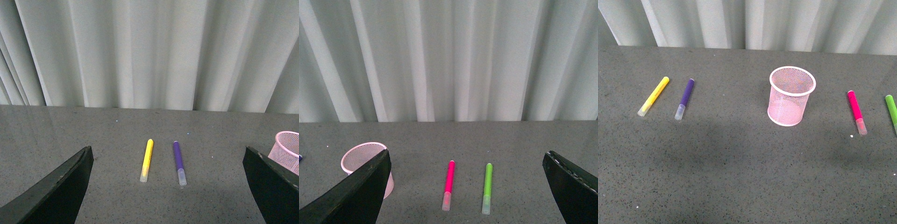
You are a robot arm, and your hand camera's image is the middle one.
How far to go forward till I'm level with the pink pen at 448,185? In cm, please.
20.6 centimeters
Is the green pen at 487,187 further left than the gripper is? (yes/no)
no
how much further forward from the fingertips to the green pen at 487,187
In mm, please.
197 millimeters
